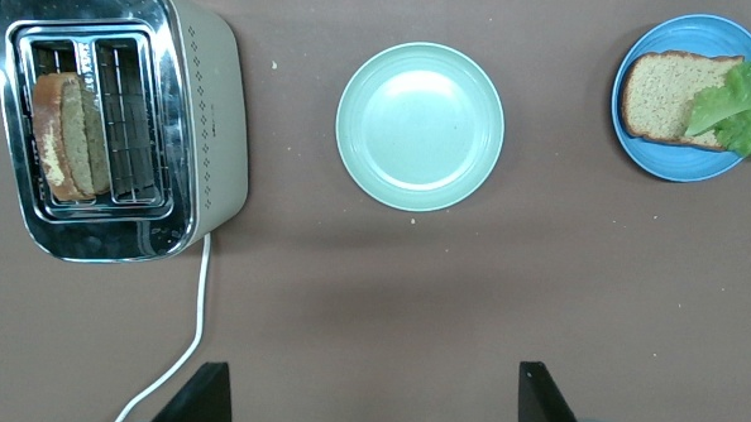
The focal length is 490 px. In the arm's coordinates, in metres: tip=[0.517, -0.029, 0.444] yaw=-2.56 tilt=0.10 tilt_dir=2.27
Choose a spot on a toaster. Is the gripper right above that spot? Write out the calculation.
Toaster: at (154, 56)
Spot straight below the gripper: (395, 172)
Offset right in the image ~ -0.195 m
Offset up in the image ~ 0.128 m
Image right, in the arm's axes = (cos(yaw), sin(yaw)) = (cos(-2.56), sin(-2.56)) = (-0.836, -0.549)
Image up, in the arm's axes = (-sin(yaw), cos(yaw)) = (0.549, -0.836)
Move = offset right * image right + offset up * image up = -0.195 * (-0.836, -0.549) + 0.128 * (0.549, -0.836) = (0.233, 0.000) m
Goal = tip + move = (0.517, -0.029) + (0.233, 0.000) = (0.750, -0.029) m
Length of the move = sqrt(0.233**2 + 0.000**2) = 0.233 m
Lined up (within 0.02 m)? 0.233 >= 0.02, so no
